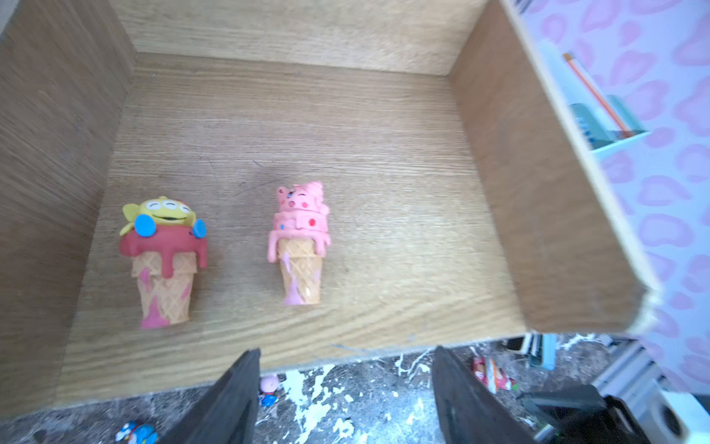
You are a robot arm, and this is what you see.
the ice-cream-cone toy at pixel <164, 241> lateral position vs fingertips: left 9.7 cm
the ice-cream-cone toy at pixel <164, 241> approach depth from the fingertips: 5.1 cm
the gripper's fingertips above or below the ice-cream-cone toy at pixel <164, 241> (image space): below
